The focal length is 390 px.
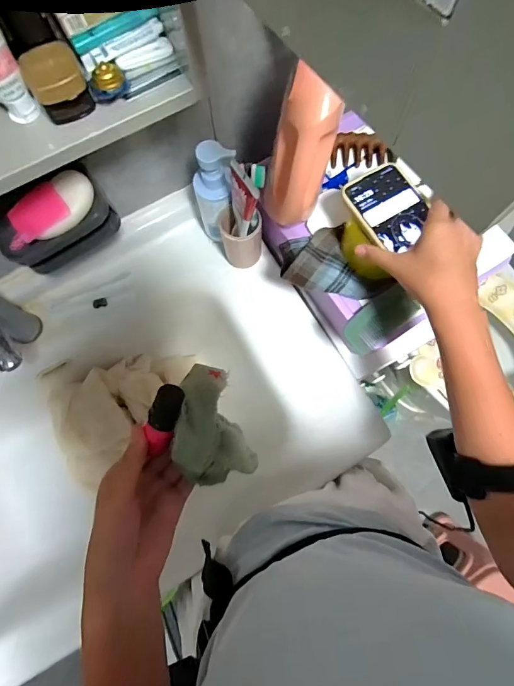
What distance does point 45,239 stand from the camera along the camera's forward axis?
0.44 m

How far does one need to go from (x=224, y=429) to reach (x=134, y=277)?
16.01 inches

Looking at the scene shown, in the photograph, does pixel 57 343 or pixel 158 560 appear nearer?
pixel 158 560

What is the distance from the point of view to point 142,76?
0.35m

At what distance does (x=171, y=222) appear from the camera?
24.77 inches

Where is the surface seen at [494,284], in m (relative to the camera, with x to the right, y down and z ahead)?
(0.622, -0.154, 1.007)

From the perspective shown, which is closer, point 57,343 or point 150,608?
point 150,608

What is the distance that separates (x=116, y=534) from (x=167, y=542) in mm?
47

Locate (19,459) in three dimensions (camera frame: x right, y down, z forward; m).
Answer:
(-0.398, 0.196, 0.647)

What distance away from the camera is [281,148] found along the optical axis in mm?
425

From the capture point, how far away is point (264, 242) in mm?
629

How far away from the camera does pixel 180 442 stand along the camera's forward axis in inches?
11.34

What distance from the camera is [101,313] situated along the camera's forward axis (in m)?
0.62

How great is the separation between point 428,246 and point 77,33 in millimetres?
353

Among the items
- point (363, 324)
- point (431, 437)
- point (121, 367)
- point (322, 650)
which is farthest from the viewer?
point (121, 367)

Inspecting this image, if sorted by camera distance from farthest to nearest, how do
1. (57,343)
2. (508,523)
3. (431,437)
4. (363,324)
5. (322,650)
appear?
(57,343)
(363,324)
(431,437)
(508,523)
(322,650)

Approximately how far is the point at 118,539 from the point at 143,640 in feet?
0.26

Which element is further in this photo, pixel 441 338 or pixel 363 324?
pixel 363 324

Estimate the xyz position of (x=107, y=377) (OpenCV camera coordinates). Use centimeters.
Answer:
(-24.8, 5.8, 63.8)

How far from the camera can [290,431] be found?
58.2 cm

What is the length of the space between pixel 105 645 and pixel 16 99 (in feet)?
1.40

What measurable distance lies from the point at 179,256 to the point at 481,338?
0.48 m

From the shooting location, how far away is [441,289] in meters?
0.35
